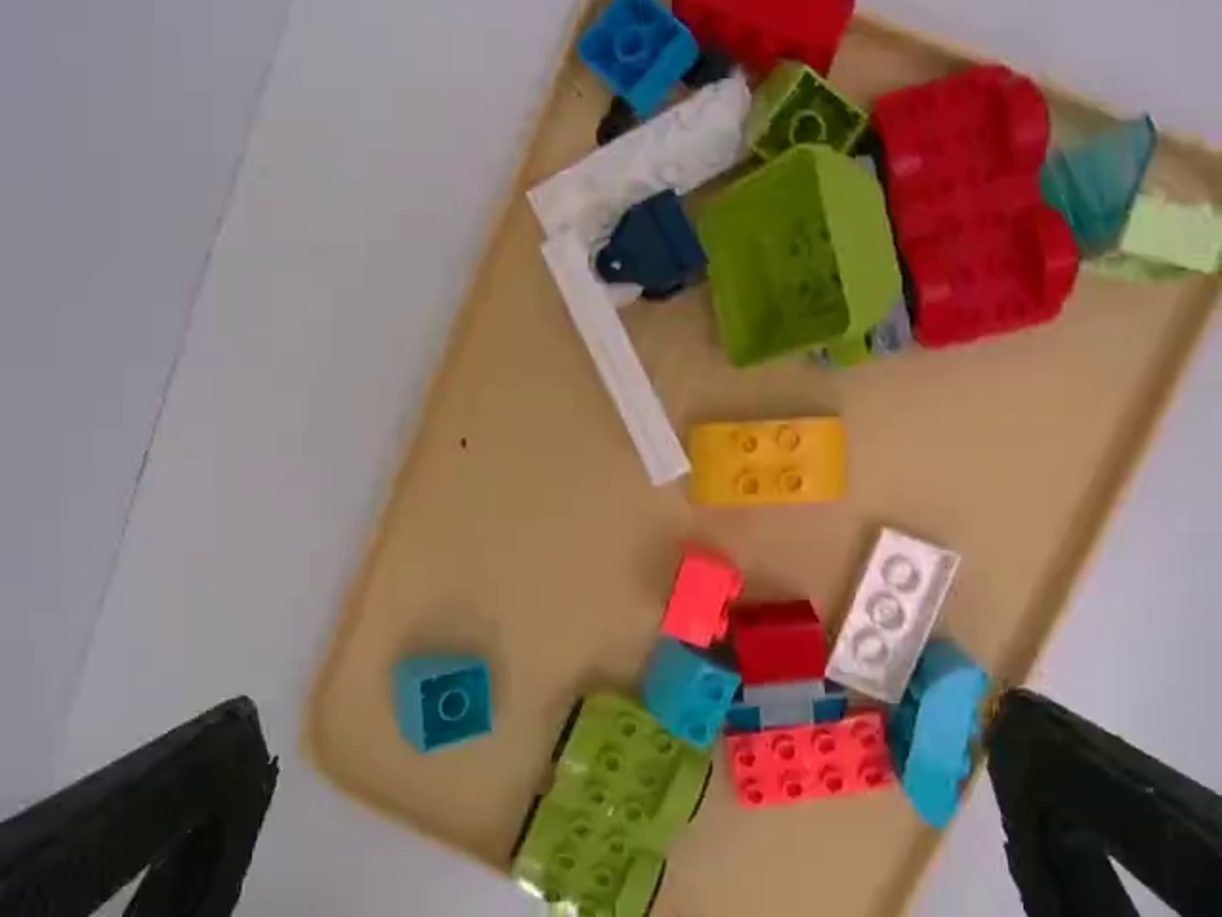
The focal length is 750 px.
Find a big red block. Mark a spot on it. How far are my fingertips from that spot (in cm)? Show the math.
Where the fingertips would meet: at (631, 736), depth ≈ 9.5 cm
Big red block: at (972, 201), depth ≈ 26.2 cm
Ahead = object depth - fingertip depth = 26.2 - 9.5 = 16.7 cm
Right of the fingertips ≈ 12.2 cm
Down from the fingertips ≈ -12.8 cm
Distance = √(ahead² + right² + down²) = √(16.7² + 12.2² + (-12.8)²) = 24.3 cm
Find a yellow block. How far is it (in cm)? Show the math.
Pixel: (764, 461)
Edges: (765, 420), (768, 502)
Span in the image = √((768 - 765)² + (502 - 420)²) = 82 px
Real span ≈ 3.2 cm
Depth = focal length · real span / span in the image = 750 · 3.2 / 82 = 29.3 cm
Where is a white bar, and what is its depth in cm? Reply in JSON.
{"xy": [615, 362], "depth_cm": 26.9}
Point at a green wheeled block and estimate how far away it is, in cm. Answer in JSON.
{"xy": [615, 799], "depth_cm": 30.2}
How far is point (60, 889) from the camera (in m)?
0.062
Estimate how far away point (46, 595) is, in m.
0.357
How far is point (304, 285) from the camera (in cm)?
32.8
